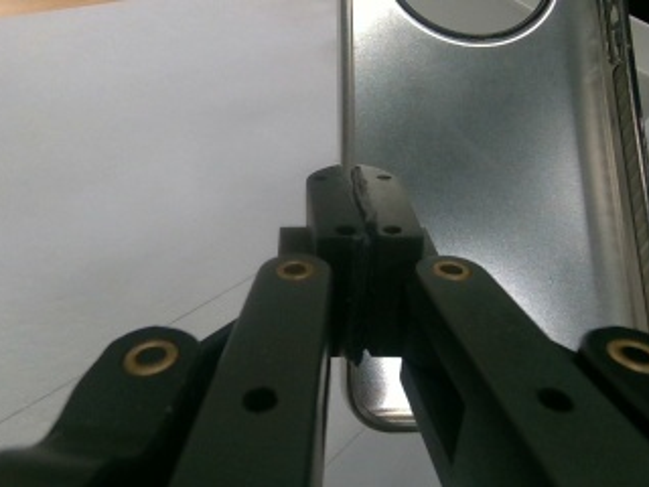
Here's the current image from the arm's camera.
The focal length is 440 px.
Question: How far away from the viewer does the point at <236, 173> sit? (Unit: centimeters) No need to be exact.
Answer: ~28 centimeters

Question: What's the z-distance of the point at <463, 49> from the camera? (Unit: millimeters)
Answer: ~174 millimeters

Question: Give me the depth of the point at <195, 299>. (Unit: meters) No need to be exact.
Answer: ~0.22 meters

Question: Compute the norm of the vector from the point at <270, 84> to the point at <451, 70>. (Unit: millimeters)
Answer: ~214 millimeters

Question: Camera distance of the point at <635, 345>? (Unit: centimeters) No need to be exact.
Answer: ~7 centimeters

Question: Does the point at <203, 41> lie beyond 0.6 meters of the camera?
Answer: no

